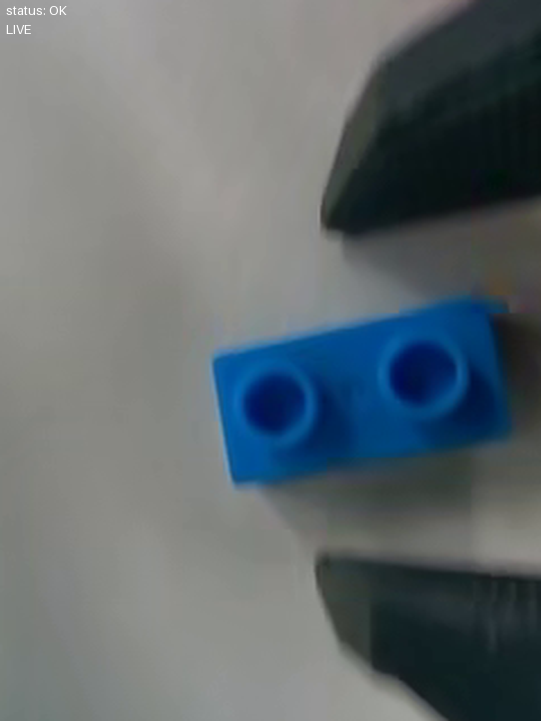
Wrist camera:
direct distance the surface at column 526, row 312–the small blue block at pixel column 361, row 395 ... 0.8 inches
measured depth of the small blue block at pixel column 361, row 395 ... 3.9 inches
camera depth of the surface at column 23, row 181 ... 4.7 inches
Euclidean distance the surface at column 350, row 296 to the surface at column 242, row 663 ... 1.8 inches
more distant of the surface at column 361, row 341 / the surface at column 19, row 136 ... the surface at column 19, row 136
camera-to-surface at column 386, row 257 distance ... 4.2 inches
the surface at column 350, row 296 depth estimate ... 4.2 inches
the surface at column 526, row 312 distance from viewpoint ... 4.0 inches
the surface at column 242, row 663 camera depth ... 4.2 inches
